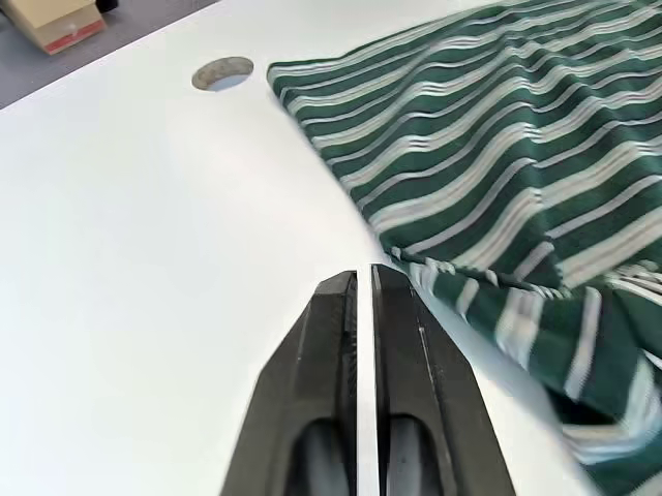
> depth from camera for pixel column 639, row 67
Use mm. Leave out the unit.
234
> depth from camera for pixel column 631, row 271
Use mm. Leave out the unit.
150
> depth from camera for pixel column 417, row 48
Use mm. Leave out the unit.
275
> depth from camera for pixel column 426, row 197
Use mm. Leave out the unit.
189
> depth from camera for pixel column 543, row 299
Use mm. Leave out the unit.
142
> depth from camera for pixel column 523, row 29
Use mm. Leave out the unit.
275
